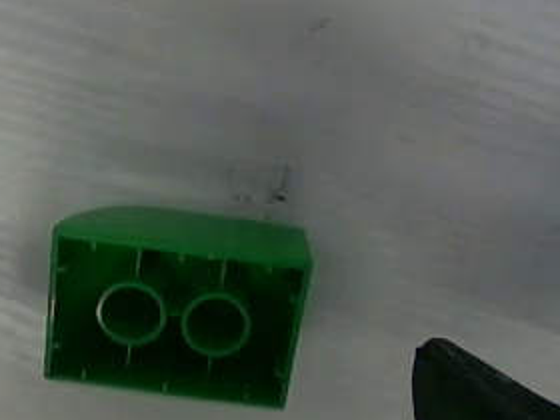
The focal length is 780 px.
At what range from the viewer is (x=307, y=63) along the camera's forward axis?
0.15 metres

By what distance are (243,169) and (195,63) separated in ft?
0.07

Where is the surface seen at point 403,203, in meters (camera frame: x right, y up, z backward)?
(0.025, 0.001, -0.162)

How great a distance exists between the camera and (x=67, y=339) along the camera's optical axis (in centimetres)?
14.5

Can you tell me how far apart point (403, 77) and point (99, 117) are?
5.9 centimetres

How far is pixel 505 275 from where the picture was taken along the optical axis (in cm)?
16.8

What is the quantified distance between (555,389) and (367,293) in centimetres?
5.0

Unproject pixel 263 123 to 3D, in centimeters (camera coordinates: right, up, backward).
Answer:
(-0.4, 1.7, -15.5)

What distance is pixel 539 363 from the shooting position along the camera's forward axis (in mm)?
175

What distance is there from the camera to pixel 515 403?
0.11 m

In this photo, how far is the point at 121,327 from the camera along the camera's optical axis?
0.469 feet

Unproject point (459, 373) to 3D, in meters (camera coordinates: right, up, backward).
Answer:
(0.028, -0.026, -0.123)

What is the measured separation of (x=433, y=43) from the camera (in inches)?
6.02

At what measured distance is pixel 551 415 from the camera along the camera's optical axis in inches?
4.12

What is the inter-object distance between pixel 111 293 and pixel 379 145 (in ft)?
0.20

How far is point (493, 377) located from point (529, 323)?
0.183ft

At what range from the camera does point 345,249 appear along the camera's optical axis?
164 millimetres

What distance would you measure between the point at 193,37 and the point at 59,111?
30 mm
